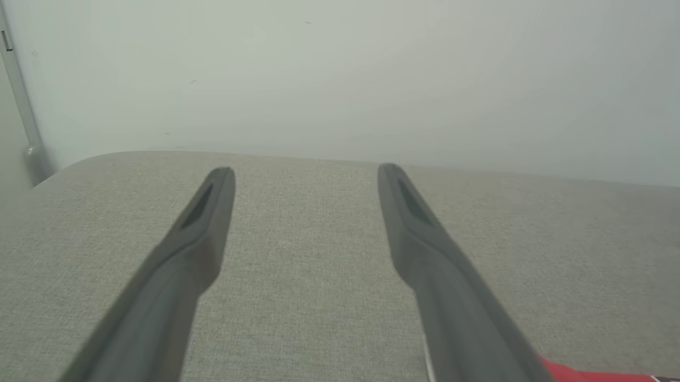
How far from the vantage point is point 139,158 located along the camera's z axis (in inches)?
18.76

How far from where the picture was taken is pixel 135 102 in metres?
0.668

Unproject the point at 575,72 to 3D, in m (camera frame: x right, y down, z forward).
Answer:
(0.411, -0.206, 0.627)

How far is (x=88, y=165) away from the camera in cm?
46.3

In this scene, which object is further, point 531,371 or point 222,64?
point 222,64

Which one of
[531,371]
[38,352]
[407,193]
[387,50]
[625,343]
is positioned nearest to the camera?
[531,371]

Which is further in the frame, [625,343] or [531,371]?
[625,343]

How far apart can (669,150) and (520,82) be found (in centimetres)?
34.9

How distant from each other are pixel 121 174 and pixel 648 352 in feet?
1.736

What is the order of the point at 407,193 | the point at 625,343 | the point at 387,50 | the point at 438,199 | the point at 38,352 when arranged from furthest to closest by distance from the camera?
the point at 387,50 > the point at 438,199 > the point at 625,343 > the point at 38,352 > the point at 407,193

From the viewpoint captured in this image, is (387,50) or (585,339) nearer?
(585,339)

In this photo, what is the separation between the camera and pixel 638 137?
692mm

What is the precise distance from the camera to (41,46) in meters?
0.608

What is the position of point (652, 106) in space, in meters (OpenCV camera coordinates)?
(0.573, -0.153, 0.660)

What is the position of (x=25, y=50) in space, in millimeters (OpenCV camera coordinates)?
(-588, -259, 611)

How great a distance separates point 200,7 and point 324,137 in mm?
316

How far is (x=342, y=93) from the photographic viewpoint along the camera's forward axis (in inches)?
25.59

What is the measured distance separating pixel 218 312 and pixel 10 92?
0.688m

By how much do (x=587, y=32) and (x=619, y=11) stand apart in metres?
0.057

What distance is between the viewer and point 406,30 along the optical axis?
0.591 meters

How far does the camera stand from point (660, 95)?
2.126 feet

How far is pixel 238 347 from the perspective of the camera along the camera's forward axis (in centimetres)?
24.8

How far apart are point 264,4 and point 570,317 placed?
0.577 metres
